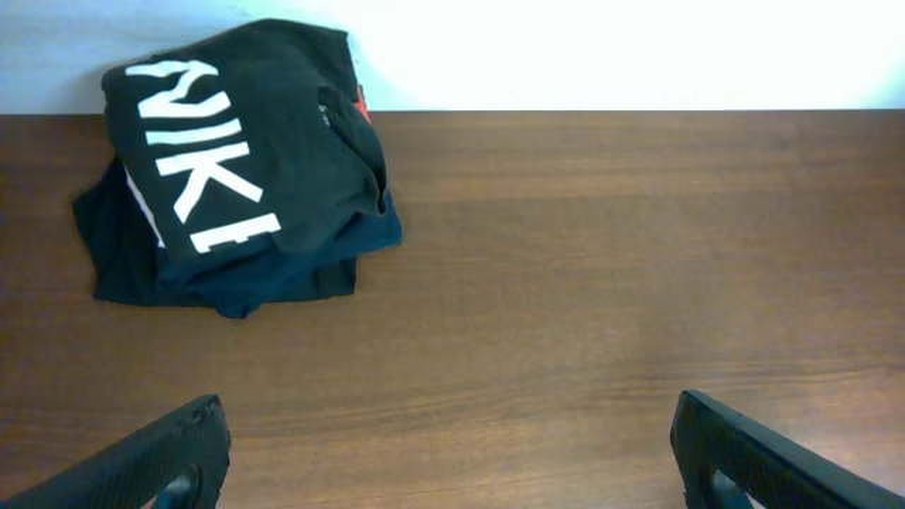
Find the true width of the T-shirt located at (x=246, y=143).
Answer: I'd estimate 22.2cm.
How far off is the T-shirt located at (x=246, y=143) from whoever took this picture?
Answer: It's about 43.2cm away.
